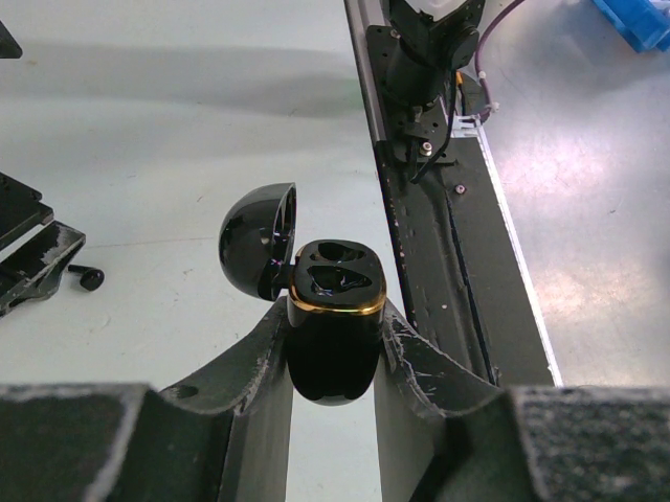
Question: Okay, how far behind the glossy black charging case at pixel (336, 345) does pixel (219, 305) sit? Round it. Answer in a sentence.
Answer: With the glossy black charging case at pixel (336, 345) set to zero depth, pixel (219, 305) sits at 10 inches.

Question: How much farther from the camera is the black base rail at pixel (440, 241) than pixel (254, 273)? Round it. Answer in a sentence.
Answer: The camera's distance to the black base rail at pixel (440, 241) is greater than its distance to pixel (254, 273) by 13 inches.

Question: Hey, which is nearer the camera, pixel (369, 182) or pixel (237, 360)? Answer in a sentence.
Answer: Comparing pixel (369, 182) and pixel (237, 360), the smaller distance from the camera belongs to pixel (237, 360).

